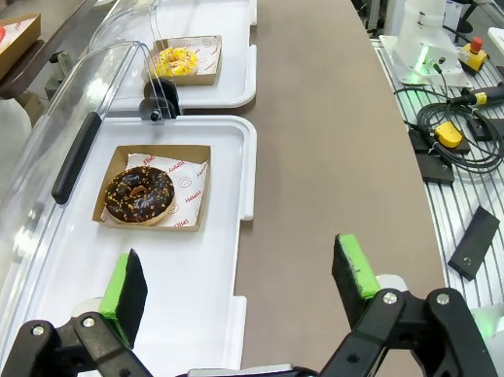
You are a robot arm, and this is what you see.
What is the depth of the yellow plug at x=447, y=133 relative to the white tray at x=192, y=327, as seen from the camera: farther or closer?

farther

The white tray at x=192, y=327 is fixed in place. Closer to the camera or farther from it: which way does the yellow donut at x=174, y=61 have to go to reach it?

closer

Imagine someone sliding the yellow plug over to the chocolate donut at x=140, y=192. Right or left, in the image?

left

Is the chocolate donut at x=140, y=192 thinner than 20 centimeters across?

yep

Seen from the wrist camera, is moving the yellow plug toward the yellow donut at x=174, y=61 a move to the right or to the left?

left

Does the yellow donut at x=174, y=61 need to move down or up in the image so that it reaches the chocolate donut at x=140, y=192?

down

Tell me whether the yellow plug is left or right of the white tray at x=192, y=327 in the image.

right

